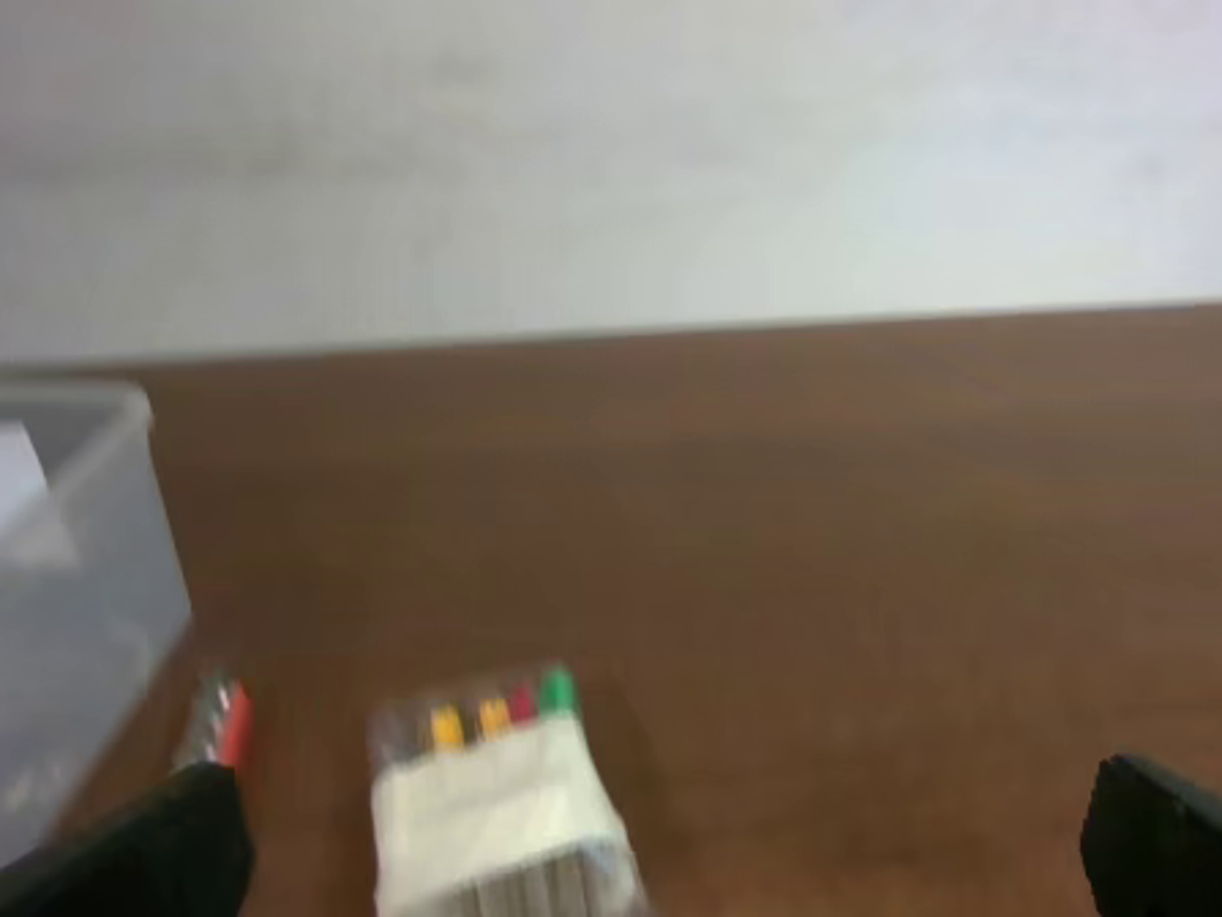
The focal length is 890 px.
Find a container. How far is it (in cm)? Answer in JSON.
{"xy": [511, 896], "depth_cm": 23.1}
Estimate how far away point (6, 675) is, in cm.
25.1
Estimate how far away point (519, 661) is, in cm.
34.3
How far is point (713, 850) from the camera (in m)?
0.27
